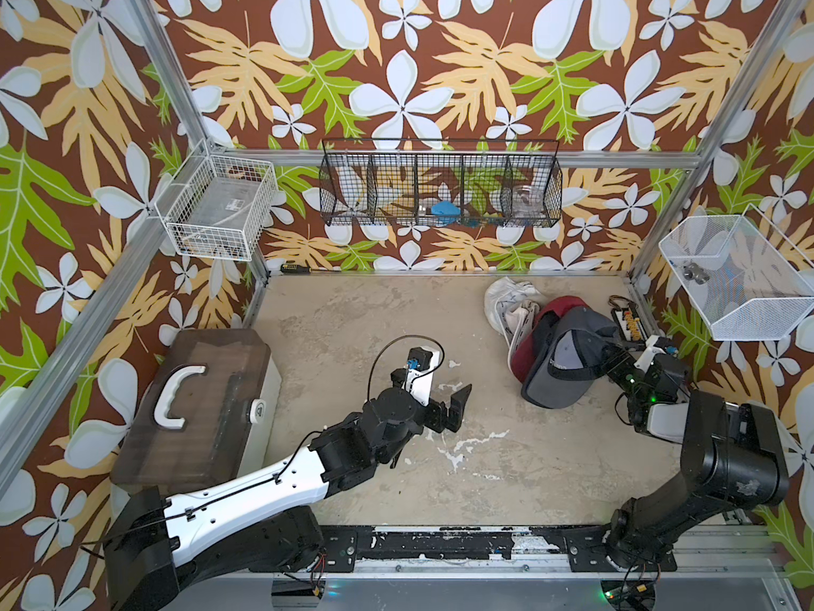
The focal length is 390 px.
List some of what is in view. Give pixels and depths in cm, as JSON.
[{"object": "white baseball cap", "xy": [509, 303], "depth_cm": 113.7}, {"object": "blue object in basket", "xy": [445, 210], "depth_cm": 96.7}, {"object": "maroon baseball cap", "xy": [526, 349], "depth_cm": 94.2}, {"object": "white mesh basket", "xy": [744, 278], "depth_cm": 83.3}, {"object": "black wire basket", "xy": [396, 182], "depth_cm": 98.9}, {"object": "small dark object in basket", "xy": [692, 270], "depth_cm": 86.5}]
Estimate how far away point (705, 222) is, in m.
0.960
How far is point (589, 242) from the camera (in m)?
1.182
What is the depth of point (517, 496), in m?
0.829
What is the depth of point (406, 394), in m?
0.562
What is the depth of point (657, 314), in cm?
117.5
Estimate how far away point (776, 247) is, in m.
0.752
